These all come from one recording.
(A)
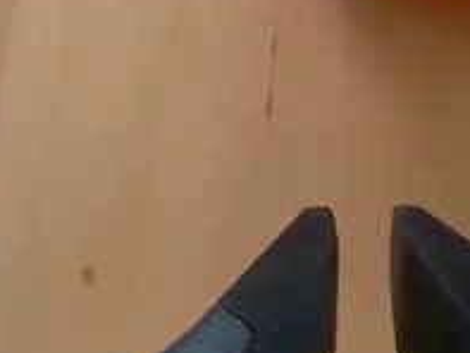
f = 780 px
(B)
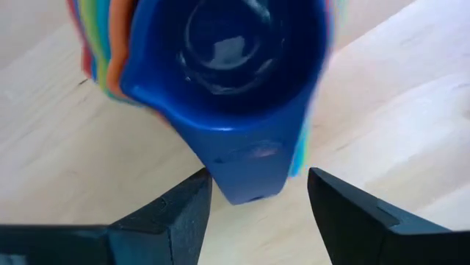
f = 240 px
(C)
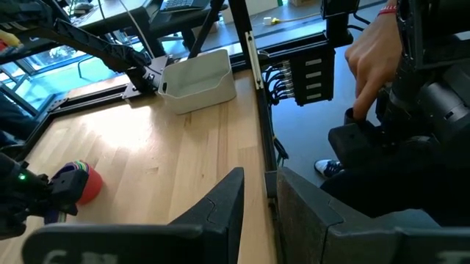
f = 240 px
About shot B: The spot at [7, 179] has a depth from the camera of 15 centimetres.
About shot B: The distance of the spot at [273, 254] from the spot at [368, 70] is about 15 centimetres.
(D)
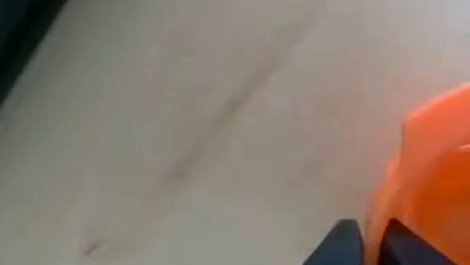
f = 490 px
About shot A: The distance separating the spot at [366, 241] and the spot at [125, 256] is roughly 7 centimetres.
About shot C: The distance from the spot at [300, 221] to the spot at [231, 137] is 47 centimetres.
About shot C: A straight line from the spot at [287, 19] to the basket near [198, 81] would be 252 centimetres long.
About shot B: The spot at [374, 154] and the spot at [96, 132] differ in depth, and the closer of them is the spot at [96, 132].
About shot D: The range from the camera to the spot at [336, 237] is 9 centimetres.
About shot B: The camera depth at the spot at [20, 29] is 12 centimetres.
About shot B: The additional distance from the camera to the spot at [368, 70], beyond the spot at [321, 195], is 6 centimetres.
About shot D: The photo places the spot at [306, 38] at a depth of 12 centimetres.
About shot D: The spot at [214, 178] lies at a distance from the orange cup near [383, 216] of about 5 centimetres.
